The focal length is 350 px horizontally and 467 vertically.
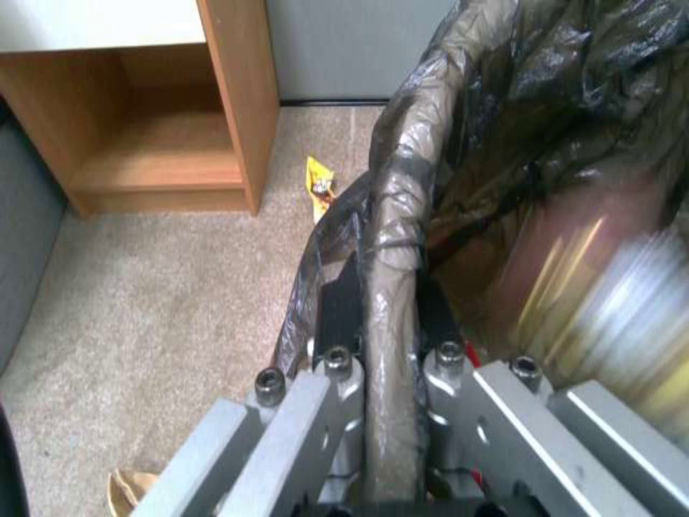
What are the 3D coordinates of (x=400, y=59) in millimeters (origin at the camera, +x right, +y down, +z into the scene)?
(130, -353, 819)

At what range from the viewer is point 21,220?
632mm

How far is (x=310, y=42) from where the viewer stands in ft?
2.67

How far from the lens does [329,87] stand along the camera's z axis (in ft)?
2.89

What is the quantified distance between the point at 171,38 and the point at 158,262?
33.1 cm

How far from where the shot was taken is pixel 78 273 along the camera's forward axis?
693mm

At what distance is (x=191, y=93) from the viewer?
0.87m

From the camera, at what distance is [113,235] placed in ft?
2.42

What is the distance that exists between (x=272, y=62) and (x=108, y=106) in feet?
1.28

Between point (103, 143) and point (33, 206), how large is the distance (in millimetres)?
180

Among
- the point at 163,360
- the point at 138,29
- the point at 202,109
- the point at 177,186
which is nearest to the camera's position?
the point at 138,29

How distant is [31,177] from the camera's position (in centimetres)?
65.8

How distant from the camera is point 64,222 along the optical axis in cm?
75.0

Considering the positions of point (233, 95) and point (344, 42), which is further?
point (344, 42)

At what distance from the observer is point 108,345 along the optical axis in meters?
0.62

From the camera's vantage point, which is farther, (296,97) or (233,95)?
(296,97)

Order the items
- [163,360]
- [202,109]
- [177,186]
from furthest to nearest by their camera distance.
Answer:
[202,109], [177,186], [163,360]

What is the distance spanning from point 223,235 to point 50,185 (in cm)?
36.5

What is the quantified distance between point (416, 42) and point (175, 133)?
1.860 feet

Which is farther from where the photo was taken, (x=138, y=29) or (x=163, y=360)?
(x=163, y=360)

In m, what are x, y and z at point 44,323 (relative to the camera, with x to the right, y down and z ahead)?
(-0.557, 0.088, 0.641)

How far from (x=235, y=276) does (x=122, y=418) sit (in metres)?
0.25

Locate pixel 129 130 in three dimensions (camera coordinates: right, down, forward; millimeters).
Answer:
(-495, -224, 799)
